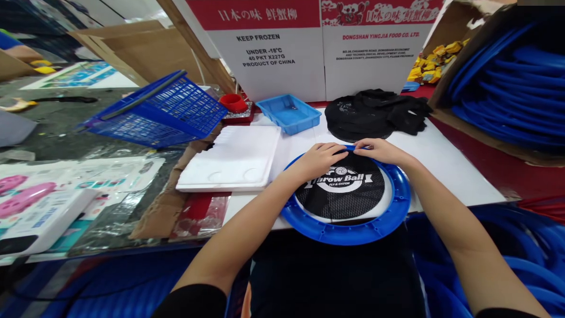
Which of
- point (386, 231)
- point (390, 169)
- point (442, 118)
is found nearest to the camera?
point (386, 231)

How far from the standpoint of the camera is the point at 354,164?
0.368 m

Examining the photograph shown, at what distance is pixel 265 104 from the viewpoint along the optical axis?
55.0cm

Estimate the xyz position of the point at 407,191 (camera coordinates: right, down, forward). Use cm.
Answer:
(27.1, 9.9, 28.2)

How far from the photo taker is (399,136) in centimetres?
39.3

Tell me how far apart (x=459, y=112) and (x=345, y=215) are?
1.915 feet

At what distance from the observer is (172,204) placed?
1.360ft

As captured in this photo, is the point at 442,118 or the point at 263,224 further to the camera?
the point at 442,118

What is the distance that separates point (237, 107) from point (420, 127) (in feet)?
2.056

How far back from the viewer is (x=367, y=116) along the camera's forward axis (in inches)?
17.26

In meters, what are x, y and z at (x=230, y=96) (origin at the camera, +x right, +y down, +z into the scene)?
(-0.163, -0.277, 0.583)

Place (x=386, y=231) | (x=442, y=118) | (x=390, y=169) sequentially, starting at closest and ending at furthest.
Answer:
(x=386, y=231) → (x=390, y=169) → (x=442, y=118)

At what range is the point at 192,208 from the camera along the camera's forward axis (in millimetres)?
426

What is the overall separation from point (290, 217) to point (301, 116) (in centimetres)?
40.6

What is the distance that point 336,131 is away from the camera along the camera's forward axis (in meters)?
0.449

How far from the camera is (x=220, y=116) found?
475mm

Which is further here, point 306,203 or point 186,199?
point 186,199

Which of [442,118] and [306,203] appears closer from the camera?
[306,203]

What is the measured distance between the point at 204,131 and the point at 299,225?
356mm

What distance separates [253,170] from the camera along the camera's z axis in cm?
39.3

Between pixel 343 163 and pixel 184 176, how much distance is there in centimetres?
36.2

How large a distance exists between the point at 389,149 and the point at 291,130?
0.286 metres

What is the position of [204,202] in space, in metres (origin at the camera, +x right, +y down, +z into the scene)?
(-0.162, 0.129, 0.426)
